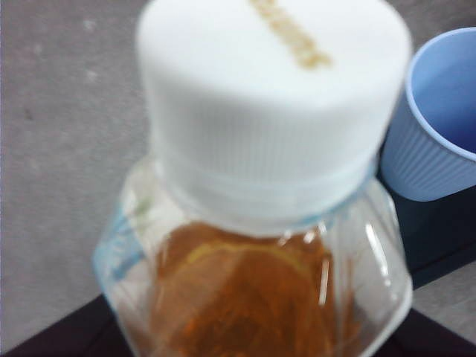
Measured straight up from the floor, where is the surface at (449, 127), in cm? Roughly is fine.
4 cm
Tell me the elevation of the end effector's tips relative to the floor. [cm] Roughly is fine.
16 cm
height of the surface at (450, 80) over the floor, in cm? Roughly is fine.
8 cm
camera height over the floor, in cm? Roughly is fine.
28 cm
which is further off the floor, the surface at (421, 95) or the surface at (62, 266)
the surface at (421, 95)
